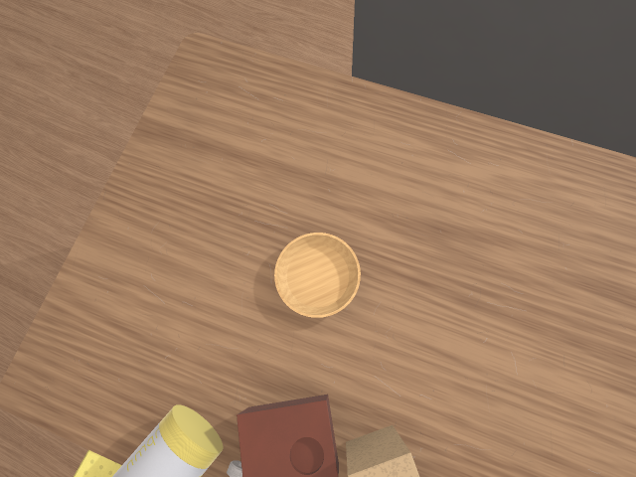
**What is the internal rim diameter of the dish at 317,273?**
~7.6 centimetres

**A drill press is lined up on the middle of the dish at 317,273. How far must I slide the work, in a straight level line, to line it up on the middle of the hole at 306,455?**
~14.7 centimetres

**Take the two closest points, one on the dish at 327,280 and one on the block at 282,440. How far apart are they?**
~6.7 centimetres

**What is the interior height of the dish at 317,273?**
~1.1 centimetres

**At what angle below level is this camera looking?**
~75 degrees

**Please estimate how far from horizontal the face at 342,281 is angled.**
~1 degree

